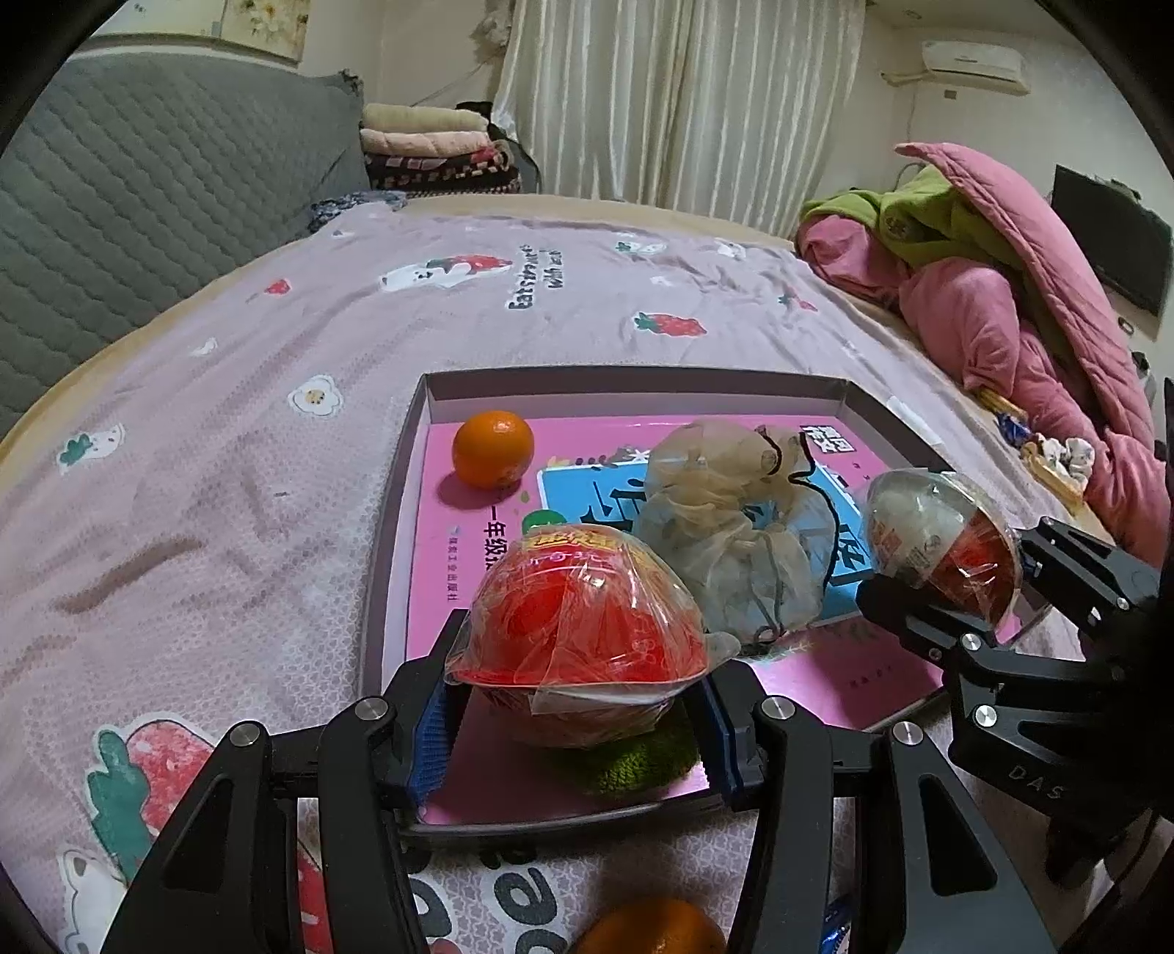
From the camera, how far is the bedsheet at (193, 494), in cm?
The bedsheet at (193, 494) lies at roughly 17.3 cm from the camera.
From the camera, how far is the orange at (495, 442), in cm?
The orange at (495, 442) lies at roughly 19.3 cm from the camera.
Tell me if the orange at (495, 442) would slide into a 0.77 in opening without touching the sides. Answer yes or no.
No.
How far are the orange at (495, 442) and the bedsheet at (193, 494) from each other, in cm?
The estimated distance from the bedsheet at (193, 494) to the orange at (495, 442) is 16.9 cm.
